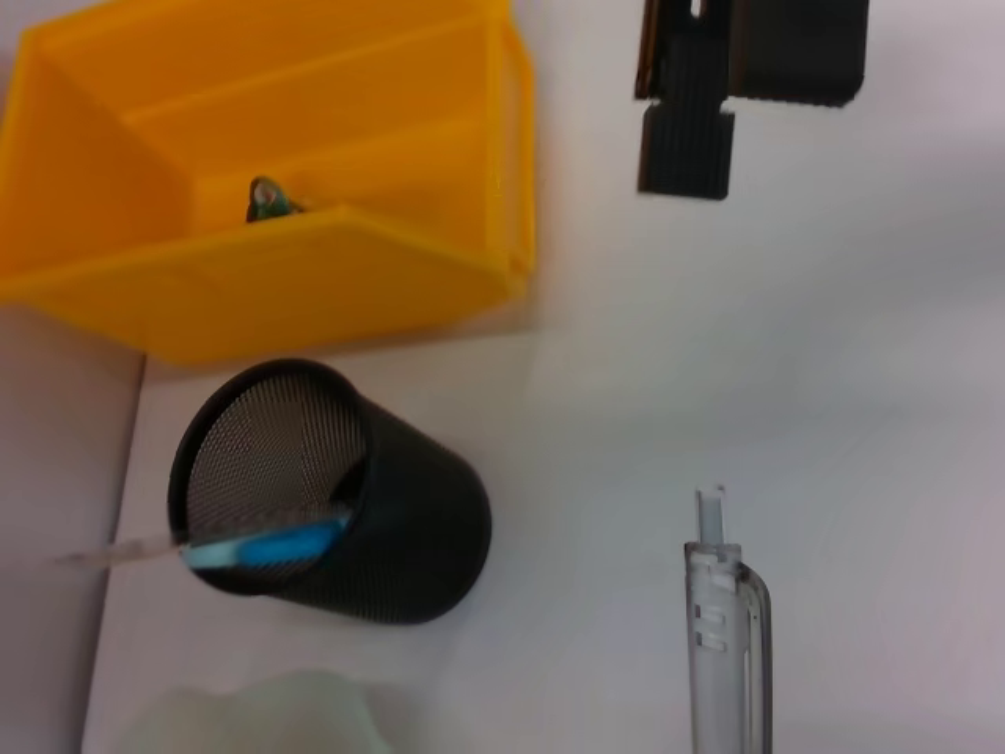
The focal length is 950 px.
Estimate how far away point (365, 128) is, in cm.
48.8
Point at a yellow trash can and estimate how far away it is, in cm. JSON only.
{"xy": [385, 110], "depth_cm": 47.6}
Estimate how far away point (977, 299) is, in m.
0.357
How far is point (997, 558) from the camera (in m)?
0.325
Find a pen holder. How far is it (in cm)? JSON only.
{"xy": [288, 448], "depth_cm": 38.4}
